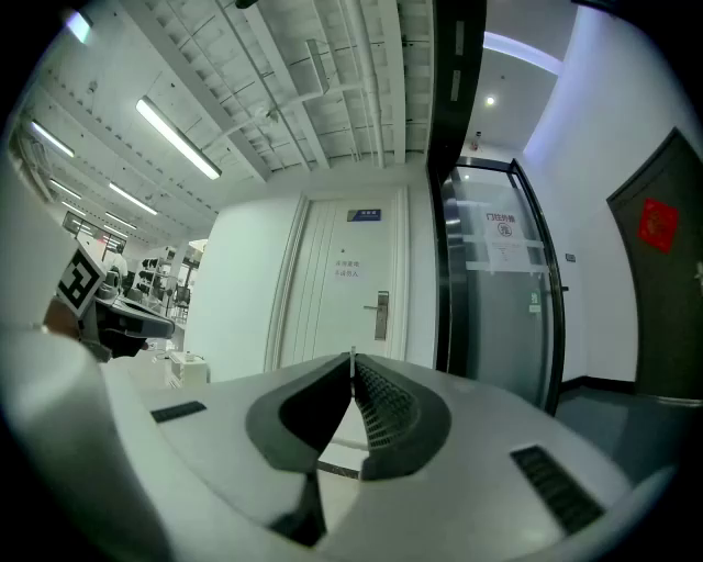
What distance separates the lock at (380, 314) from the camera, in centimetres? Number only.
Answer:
114.3
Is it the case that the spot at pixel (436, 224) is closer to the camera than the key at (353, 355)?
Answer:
no
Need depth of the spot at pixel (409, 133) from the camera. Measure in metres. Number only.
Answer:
1.459
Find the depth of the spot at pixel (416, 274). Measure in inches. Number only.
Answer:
45.9
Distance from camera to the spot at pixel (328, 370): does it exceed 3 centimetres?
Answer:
yes
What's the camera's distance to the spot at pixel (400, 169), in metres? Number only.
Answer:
1.571
